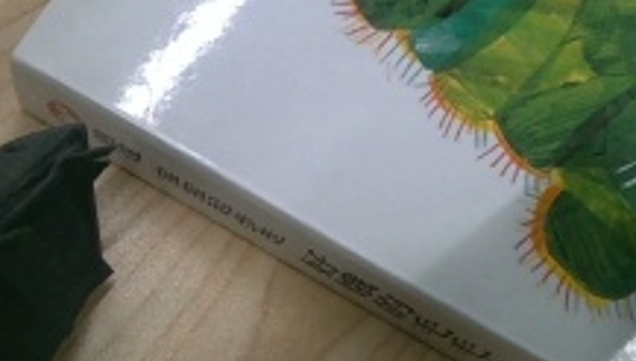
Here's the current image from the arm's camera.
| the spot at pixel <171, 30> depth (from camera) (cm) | 9 |
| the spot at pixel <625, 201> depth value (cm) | 10 |
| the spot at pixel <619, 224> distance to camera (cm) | 10 |
